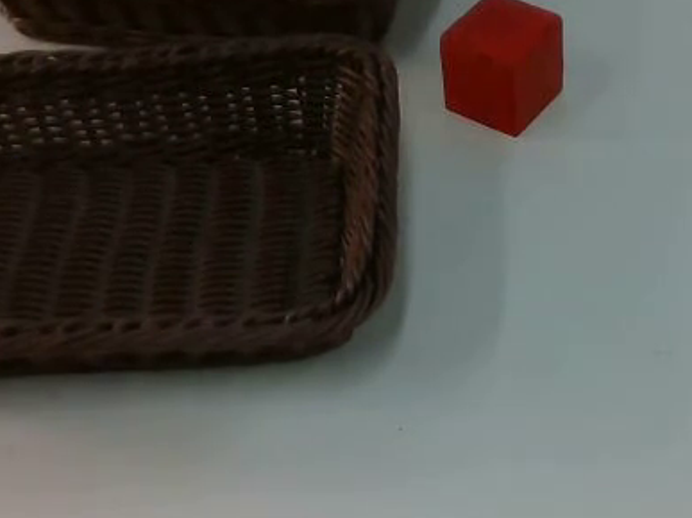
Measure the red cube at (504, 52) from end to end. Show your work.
Actual span ≈ 6.9 cm
Edge pixels: (479, 124), (523, 0)
Apparent span = sqrt((523 - 479)^2 + (124 - 0)^2) = 132 px
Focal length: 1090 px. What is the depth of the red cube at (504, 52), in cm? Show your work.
Distance from the camera = focal length * actual span / apparent span = 1090 * 6.9 / 132 = 57.0 cm
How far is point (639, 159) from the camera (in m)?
0.576
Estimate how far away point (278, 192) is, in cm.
55.3
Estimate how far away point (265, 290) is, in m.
0.510
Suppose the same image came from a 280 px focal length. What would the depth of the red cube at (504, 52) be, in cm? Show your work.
Distance from the camera = focal length * actual span / apparent span = 280 * 6.9 / 132 = 14.6 cm
